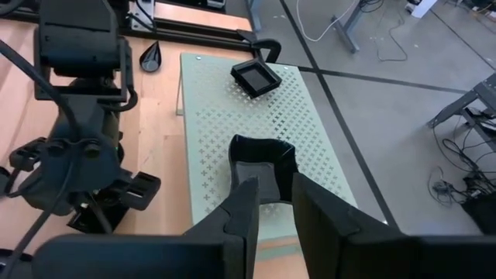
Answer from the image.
Query: Can you tell me the distance from the gripper's fingers to the small black square plate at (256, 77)? Roughly is fine. Write numbers in words.
Result: Thirty-four centimetres
